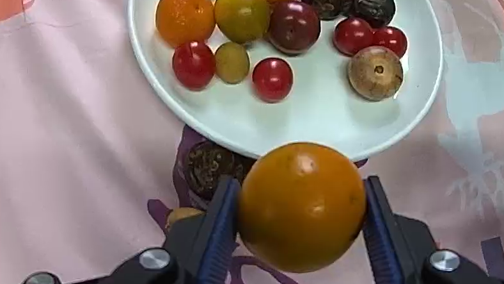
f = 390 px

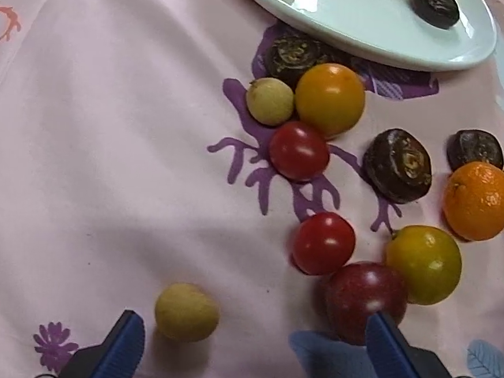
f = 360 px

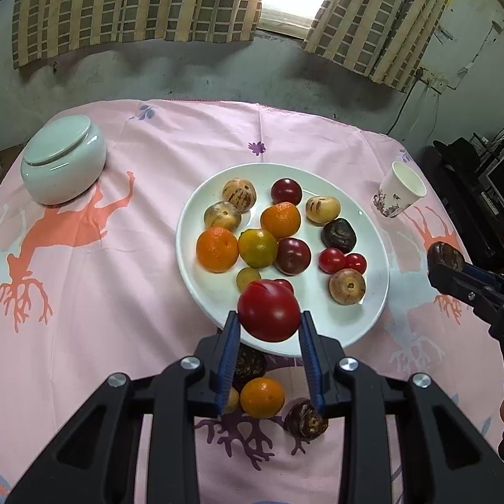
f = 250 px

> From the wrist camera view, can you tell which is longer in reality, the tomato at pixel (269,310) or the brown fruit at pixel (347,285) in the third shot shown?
The brown fruit.
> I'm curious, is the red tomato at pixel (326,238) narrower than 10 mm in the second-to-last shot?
No.
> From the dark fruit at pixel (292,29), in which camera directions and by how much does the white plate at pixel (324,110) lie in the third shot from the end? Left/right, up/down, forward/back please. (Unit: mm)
24 mm right, 60 mm down, 9 mm forward.
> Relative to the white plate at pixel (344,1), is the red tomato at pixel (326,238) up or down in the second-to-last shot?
Down.
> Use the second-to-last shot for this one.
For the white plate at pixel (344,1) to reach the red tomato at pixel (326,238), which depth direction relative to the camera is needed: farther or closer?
Closer.
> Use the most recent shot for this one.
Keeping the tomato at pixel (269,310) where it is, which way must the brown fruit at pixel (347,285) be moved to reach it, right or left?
Left.
